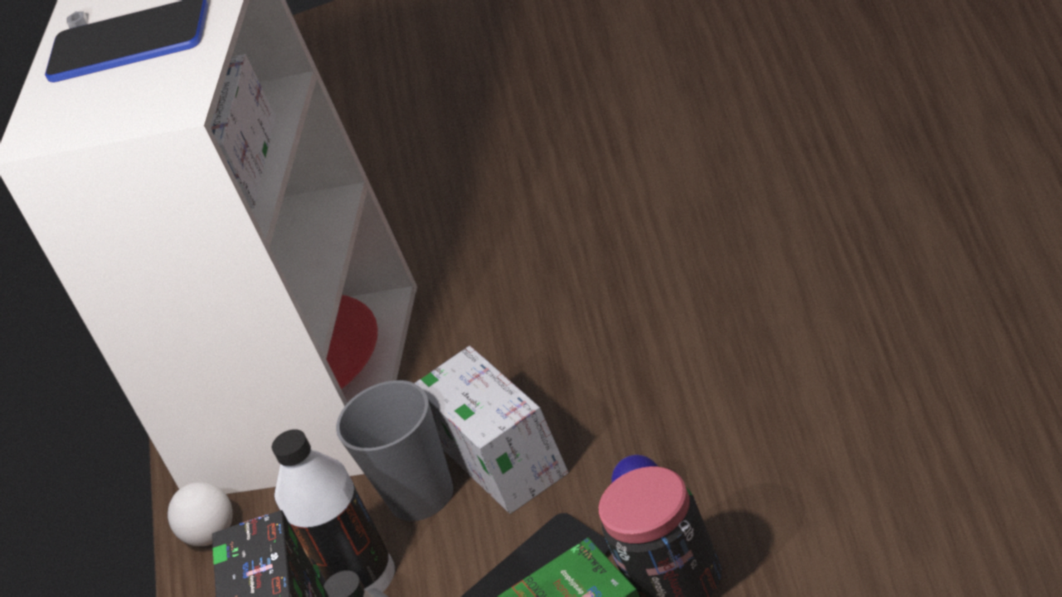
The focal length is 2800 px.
**Roughly how far is the bottle @ (x=328, y=512) from the nut @ (x=76, y=19) in the actual scene? I need it in meters. No need to be exact.**
0.5 m

**If I'm looking through this camera, how far away is the box @ (x=492, y=429)? I need it in meters. No need to be exact.**
2.4 m

**In this picture, how far from the camera is the nut @ (x=76, y=19)? I need it in meters. No need to be exact.**
2.4 m

**From where the camera stands, is the point at (x=694, y=572) or the point at (x=286, y=229) closer?**
The point at (x=694, y=572)

**In the actual world, the jar @ (x=659, y=535) is how far from the point at (x=247, y=481)? I need it in meters. No need to be exact.**
0.5 m

**how far away is the point at (x=178, y=526) from the camera in this shot
I need it in meters. No need to be exact.**
2.5 m

